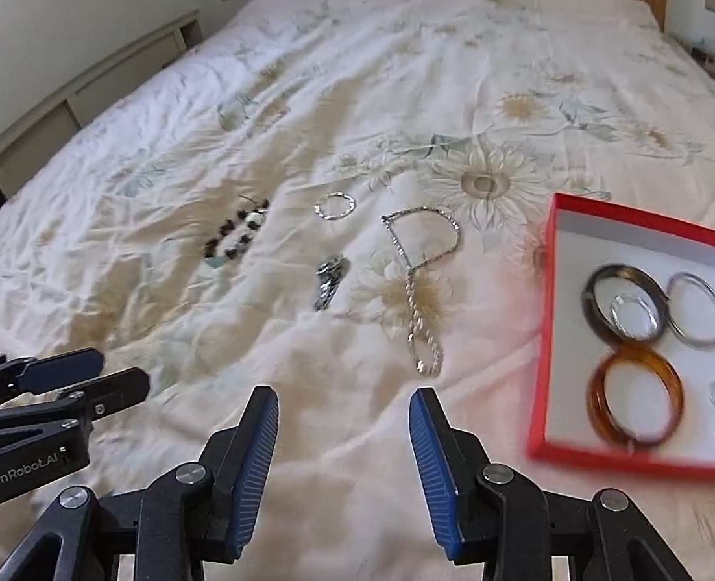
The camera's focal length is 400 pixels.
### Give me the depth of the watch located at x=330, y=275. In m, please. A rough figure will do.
approx. 0.34 m

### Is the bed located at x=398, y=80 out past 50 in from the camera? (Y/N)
N

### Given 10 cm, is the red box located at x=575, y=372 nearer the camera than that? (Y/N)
N

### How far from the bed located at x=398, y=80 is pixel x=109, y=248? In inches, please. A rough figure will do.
approx. 19 in

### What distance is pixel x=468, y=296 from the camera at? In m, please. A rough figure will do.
approx. 0.30 m

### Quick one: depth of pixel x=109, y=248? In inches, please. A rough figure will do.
approx. 16 in

